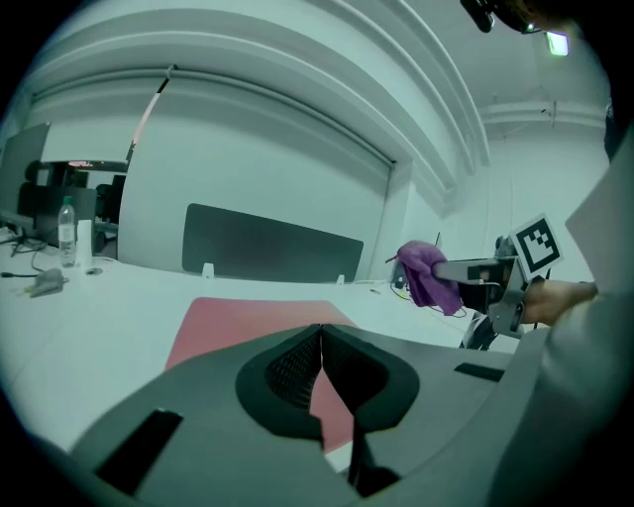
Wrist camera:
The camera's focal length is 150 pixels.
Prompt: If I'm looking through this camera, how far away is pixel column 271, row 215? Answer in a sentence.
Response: Along the camera's viewing axis, pixel column 271, row 215 is 78.9 cm out.

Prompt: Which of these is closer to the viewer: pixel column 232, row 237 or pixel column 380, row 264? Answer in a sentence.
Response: Of pixel column 232, row 237 and pixel column 380, row 264, the one in front from the camera's view is pixel column 232, row 237.

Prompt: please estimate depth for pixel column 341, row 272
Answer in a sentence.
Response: In camera coordinates, pixel column 341, row 272 has a depth of 75.7 cm.

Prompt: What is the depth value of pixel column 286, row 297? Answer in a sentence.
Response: Looking through the camera, pixel column 286, row 297 is about 49.6 cm away.

